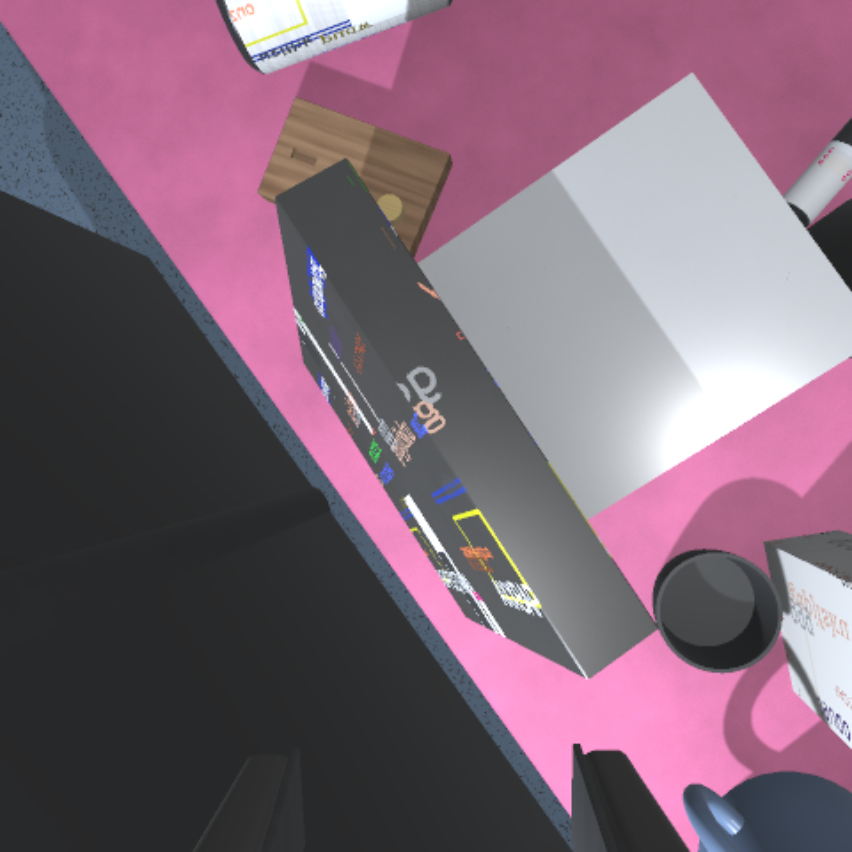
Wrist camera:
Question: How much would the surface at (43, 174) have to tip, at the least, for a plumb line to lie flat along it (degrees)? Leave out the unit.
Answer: 90

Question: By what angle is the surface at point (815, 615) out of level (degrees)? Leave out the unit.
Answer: 90

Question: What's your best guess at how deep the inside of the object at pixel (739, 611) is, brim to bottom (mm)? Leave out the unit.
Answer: 28

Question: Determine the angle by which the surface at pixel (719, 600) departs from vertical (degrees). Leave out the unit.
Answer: 90

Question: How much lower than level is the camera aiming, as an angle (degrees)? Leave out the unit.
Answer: 82

